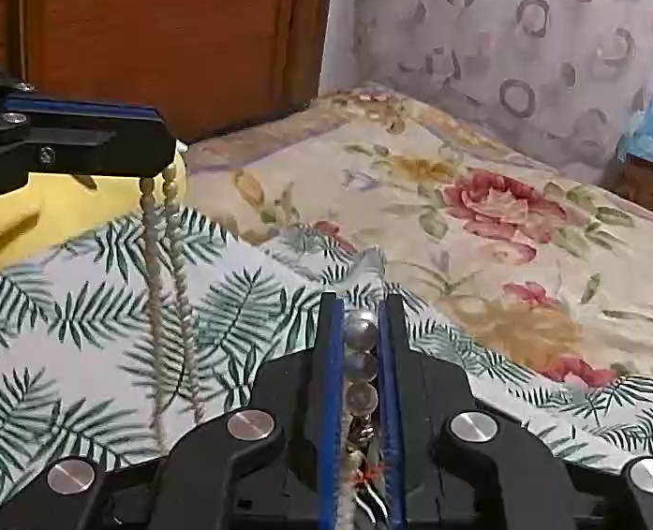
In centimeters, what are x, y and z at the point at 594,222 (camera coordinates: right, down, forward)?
(59.9, -8.1, 119.6)

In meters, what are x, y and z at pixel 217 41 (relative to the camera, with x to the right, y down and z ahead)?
(-0.251, -0.495, 1.215)

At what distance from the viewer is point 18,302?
44.0cm

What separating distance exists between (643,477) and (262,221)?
0.987 meters

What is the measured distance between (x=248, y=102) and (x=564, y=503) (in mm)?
1419

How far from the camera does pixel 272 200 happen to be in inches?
42.54

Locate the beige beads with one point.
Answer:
(178,279)

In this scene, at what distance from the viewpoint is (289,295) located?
490 mm

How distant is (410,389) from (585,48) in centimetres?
209.4

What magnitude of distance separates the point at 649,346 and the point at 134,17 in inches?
44.34

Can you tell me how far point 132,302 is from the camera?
18.25 inches

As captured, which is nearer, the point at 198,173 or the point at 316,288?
the point at 316,288

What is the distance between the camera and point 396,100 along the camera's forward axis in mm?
1523

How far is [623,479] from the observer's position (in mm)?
70

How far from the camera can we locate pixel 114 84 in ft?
3.418

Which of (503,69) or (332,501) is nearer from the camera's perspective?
(332,501)

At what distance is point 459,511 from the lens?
74 mm

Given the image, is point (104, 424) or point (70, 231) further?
point (70, 231)
